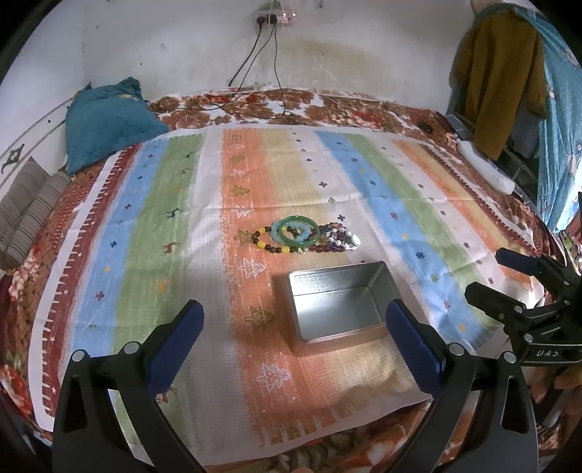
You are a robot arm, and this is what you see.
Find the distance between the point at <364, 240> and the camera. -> I'd say 413 millimetres.
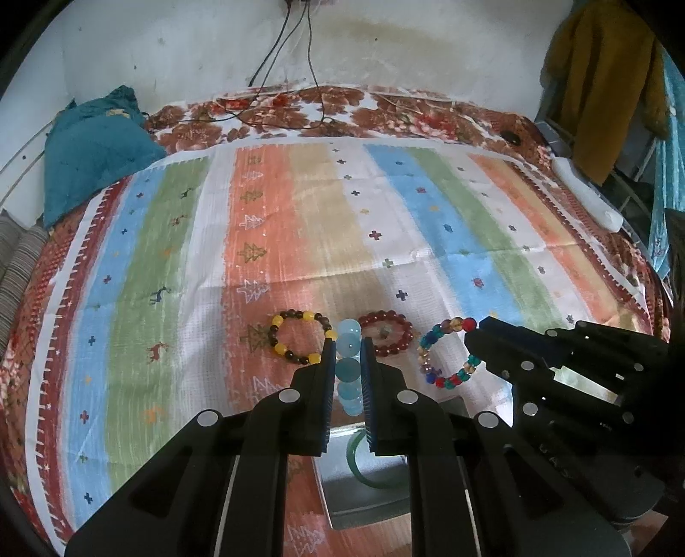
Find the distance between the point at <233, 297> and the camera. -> I'd say 316 millimetres.
